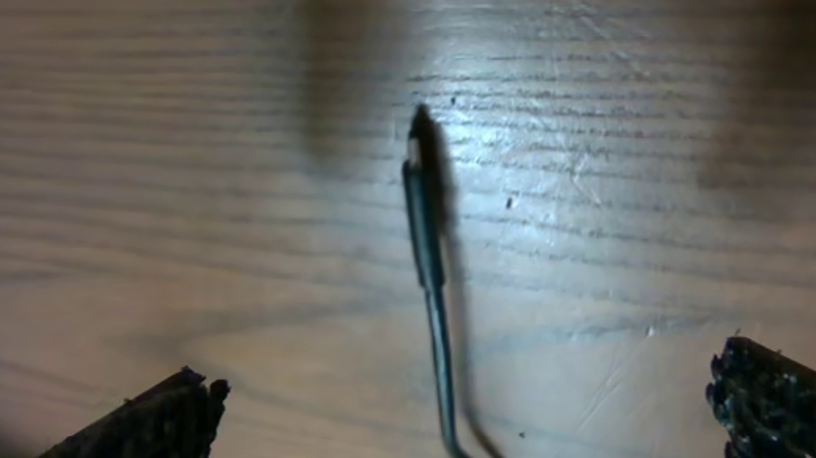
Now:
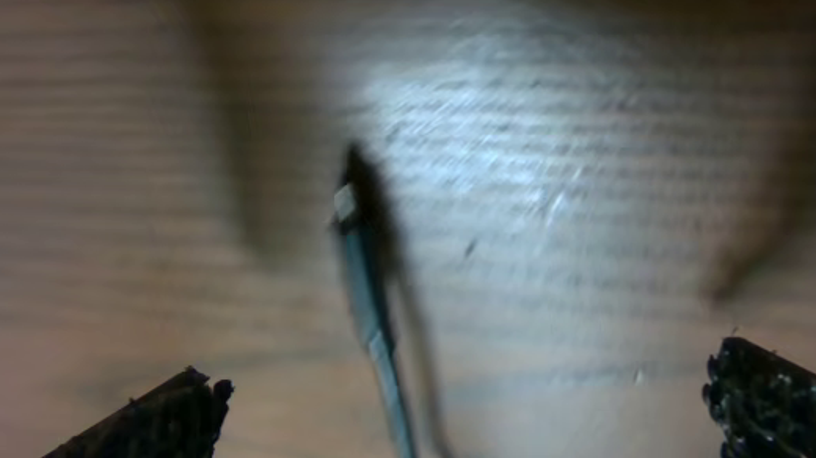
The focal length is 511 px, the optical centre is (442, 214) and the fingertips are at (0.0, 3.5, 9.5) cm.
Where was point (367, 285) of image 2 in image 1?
[422, 231]
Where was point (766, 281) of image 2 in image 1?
[757, 234]
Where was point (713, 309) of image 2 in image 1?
[713, 264]
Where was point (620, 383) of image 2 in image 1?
[634, 337]
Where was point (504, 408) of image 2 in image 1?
[528, 364]
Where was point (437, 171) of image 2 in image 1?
[485, 132]
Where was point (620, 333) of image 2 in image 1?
[634, 289]
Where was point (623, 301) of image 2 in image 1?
[637, 257]
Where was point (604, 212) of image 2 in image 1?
[622, 171]
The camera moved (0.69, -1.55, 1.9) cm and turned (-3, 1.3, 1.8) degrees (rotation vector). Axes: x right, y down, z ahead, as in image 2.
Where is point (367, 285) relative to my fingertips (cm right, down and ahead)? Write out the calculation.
Match in image 1: (422, 231)
Lens distortion: small
Corrected for the turn = (422, 231) rotated by (3, -1.3, -1.8) degrees = (411, 205)
Shift in y = 205 − 285 = -80 px
Pixels from centre = 205 − 214 = -9 px
Depth = (focal length × move down − pixels from centre × move ahead) ÷ shift = (511 × (-1.55) − (-9) × 1.9) ÷ (-80) = (-792.05 − (-17.1)) ÷ (-80) = -774.95 ÷ (-80) = 9.7 cm
Right of the camera = (x − centre x) × depth ÷ focal length = (367 − 442) × 9.7 ÷ 511 = -1.4 cm
Down from the camera = (y − centre y) × depth ÷ focal length = (285 − 214) × 9.7 ÷ 511 = 1.3 cm
From the fingertips = (right, down, depth) − fingertips = (-1.4, 1.3, 9.7) − (0.0, 3.5, 9.5) = (-1.4, -2.2, 0.2) cm
Between the fingers? no
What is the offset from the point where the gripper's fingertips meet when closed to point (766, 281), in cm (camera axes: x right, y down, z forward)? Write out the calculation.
Match in image 1: (757, 234)
Lens distortion: small
Corrected for the turn = (757, 234) rotated by (3, -1.3, -1.8) degrees = (741, 198)
Shift in y = 198 − 281 = -83 px
Pixels from centre = 198 − 214 = -16 px
Depth = (focal length × move down − pixels from centre × move ahead) ÷ shift = (511 × (-1.55) − (-16) × 1.9) ÷ (-83) = (-792.05 − (-30.4)) ÷ (-83) = -761.65 ÷ (-83) = 9.2 cm
Right of the camera = (x − centre x) × depth ÷ focal length = (766 − 442) × 9.2 ÷ 511 = 5.8 cm
Down from the camera = (y − centre y) × depth ÷ focal length = (281 − 214) × 9.2 ÷ 511 = 1.2 cm
From the fingertips = (right, down, depth) − fingertips = (5.8, 1.2, 9.2) − (0.0, 3.5, 9.5) = (5.8, -2.3, -0.3) cm
Between the fingers? no
